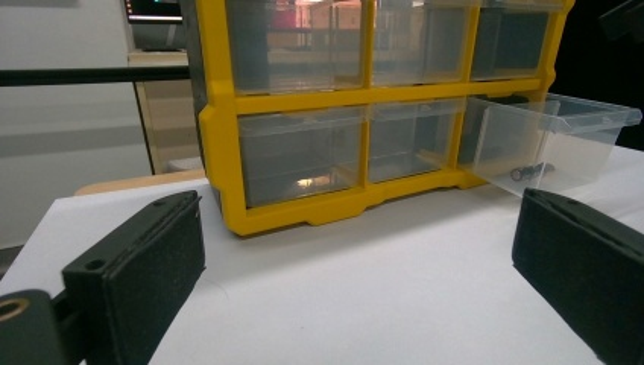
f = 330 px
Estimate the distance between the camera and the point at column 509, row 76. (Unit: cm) approximately 37.4 centimetres
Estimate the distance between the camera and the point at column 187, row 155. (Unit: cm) approximately 135.4 centimetres
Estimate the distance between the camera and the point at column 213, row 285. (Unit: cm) approximately 23.8 centimetres
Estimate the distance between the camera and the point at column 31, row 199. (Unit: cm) approximately 124.6 centimetres
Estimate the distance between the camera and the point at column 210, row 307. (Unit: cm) approximately 21.7 centimetres
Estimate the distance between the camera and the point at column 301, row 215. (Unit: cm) approximately 29.8 centimetres
